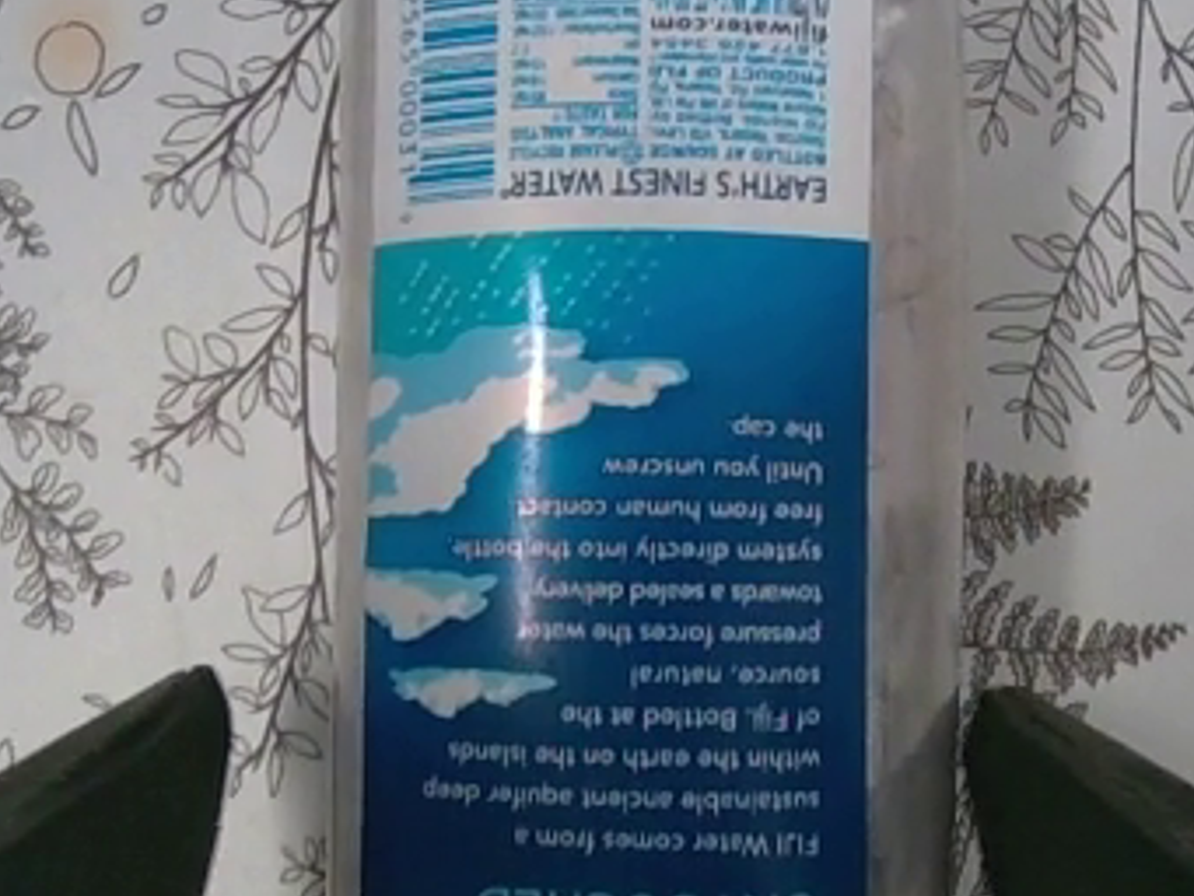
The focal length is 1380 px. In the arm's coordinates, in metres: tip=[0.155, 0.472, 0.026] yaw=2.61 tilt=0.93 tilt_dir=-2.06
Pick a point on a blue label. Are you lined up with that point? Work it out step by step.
Blue label: pixel (625, 407)
Going straight down, the gripper lands at: (596, 717)
Error right in the picture ≈ 0.006 m
Error up in the picture ≈ 0.027 m
Picture right, in the arm's axes = (cos(yaw), sin(yaw)) = (cos(2.61), sin(2.61)) = (-0.862, 0.507)
Picture up, in the arm's axes = (-sin(yaw), cos(yaw)) = (-0.507, -0.862)
Move = error right × picture right + error up × picture up = 0.006 × (-0.862, 0.507) + 0.027 × (-0.507, -0.862) = (-0.019, -0.020) m
Target = tip + move = (0.155, 0.472) + (-0.019, -0.020) = (0.136, 0.452) m
Length of the move = √((-0.019)² + (-0.020)²) = 0.028 m
Lined up (within 0.02 m)? 0.028 ≥ 0.02, so no
